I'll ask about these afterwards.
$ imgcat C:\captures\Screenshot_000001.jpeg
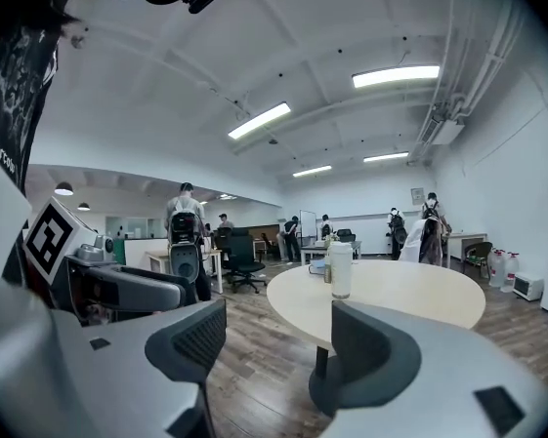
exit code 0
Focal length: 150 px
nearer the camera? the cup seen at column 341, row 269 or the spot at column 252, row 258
The cup seen at column 341, row 269.
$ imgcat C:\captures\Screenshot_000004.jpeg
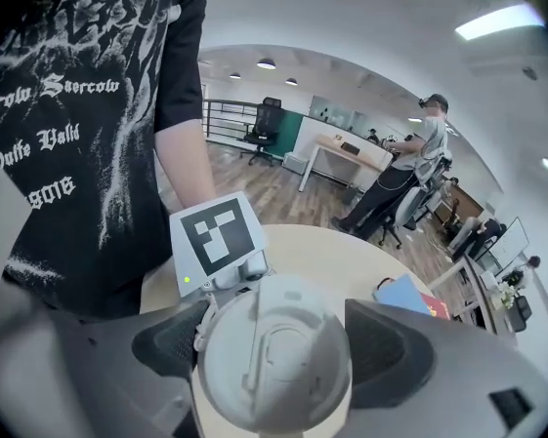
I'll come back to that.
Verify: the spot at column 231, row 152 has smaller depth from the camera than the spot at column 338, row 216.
No.
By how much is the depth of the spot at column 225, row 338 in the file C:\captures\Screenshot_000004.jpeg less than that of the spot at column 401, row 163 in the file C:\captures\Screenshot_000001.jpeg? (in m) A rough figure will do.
4.1 m.
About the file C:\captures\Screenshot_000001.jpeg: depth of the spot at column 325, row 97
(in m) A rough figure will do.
2.5 m.
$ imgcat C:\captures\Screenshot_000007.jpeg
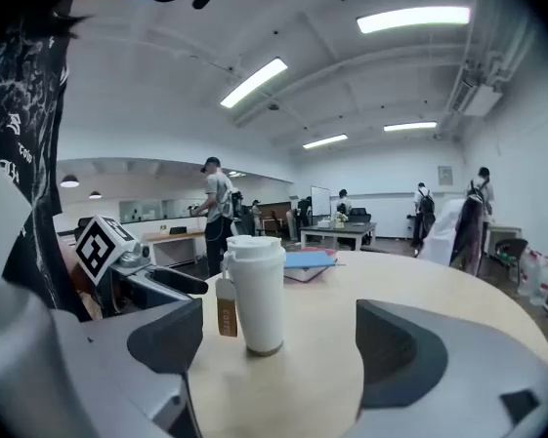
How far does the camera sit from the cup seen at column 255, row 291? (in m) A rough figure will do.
0.2 m.
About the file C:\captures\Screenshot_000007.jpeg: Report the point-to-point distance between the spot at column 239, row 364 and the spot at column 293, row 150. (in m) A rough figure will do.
6.0 m.
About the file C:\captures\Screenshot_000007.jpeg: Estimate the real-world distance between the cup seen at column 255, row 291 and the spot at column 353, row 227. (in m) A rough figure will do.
1.9 m.
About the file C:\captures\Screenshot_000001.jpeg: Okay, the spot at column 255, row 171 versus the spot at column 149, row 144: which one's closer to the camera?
The spot at column 149, row 144.
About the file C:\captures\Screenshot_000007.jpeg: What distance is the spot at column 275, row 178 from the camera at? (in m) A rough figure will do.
4.9 m.
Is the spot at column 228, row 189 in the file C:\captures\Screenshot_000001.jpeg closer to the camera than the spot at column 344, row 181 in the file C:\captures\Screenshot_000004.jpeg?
No.
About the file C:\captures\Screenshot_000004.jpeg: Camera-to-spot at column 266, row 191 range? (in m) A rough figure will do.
2.1 m.
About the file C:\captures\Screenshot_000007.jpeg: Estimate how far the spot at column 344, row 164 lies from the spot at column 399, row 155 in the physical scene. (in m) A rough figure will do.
1.8 m.
